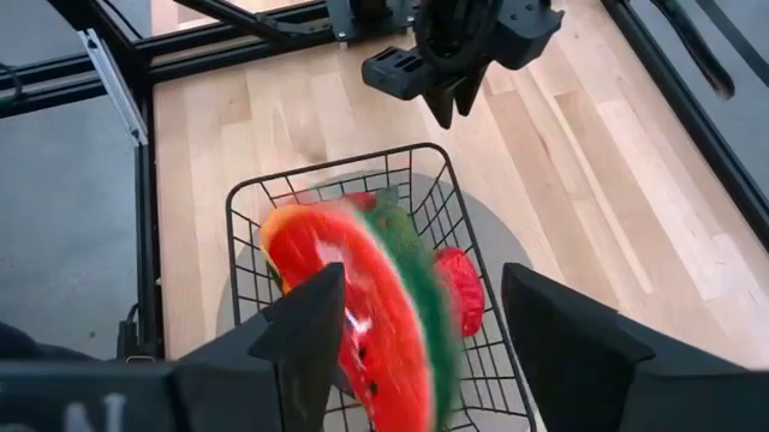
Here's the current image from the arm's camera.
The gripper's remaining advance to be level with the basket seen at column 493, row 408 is 0.217 m.
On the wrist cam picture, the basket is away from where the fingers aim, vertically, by 0.285 m down.
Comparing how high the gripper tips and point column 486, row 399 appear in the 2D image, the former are higher.
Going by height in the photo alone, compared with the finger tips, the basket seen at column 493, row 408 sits lower.
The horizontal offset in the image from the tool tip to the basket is 0.114 m to the right.
